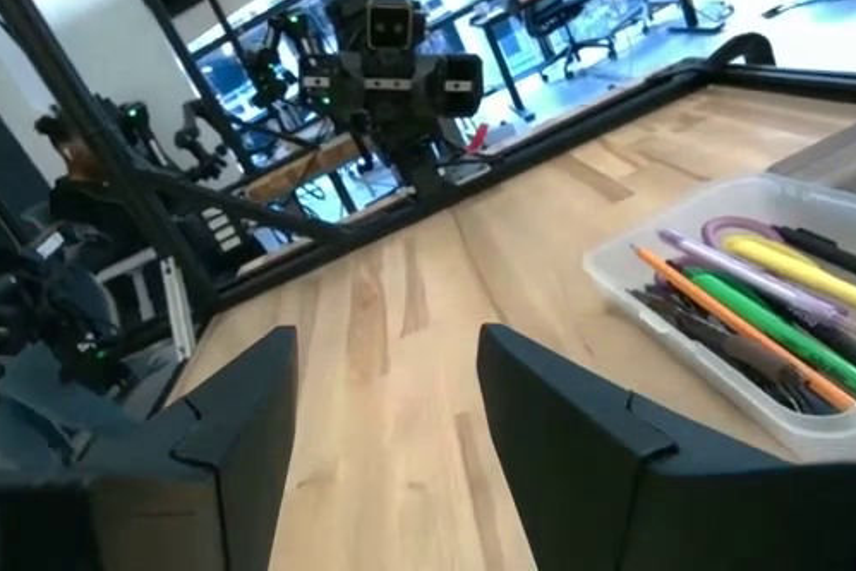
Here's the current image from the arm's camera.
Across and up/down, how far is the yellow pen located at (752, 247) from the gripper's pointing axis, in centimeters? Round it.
24 cm to the right / 6 cm down
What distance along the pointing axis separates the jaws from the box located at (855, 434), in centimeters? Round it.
Approx. 10 cm
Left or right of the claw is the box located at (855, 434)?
Right
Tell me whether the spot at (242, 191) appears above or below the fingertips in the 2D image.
Above
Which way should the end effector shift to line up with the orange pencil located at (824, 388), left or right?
Right
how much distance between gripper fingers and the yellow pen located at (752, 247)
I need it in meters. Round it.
Approx. 0.33 m
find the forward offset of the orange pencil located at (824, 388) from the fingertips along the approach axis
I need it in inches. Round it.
Approx. 5 in
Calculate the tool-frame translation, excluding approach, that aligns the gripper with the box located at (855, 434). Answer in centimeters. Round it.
20 cm to the right / 9 cm down
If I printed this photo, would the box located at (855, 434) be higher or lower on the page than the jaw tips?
Lower
